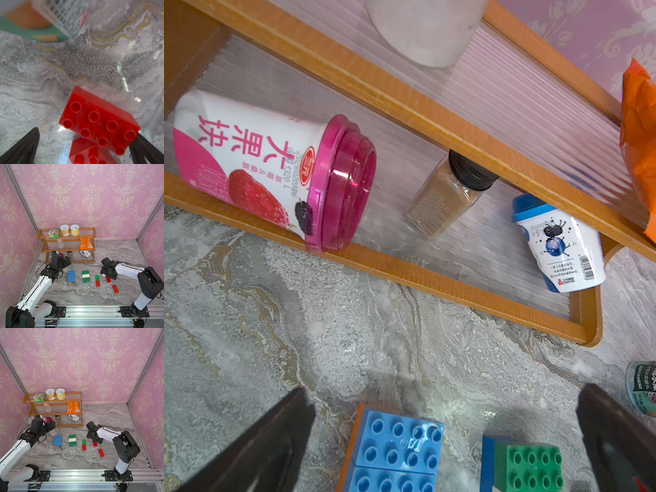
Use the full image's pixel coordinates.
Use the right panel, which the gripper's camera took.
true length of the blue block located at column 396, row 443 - 2.6 inches
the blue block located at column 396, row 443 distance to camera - 8.0 inches
